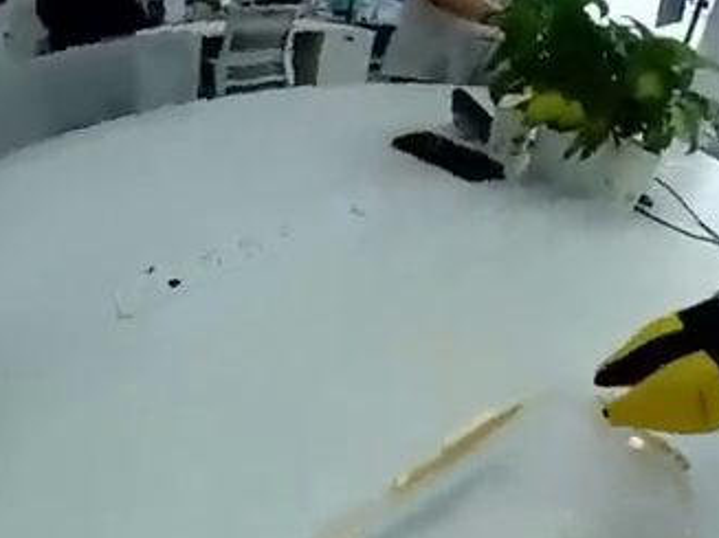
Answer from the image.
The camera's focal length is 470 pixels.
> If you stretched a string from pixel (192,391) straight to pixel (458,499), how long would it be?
It comes to 17.8 centimetres.
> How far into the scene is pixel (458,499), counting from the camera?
22.7 centimetres from the camera.
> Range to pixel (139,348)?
The camera is 30.8 centimetres from pixel (139,348).
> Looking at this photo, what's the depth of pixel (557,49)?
It's about 54.0 centimetres away.
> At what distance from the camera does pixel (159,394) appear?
27.6 centimetres.
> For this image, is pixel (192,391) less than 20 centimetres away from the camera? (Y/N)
N.
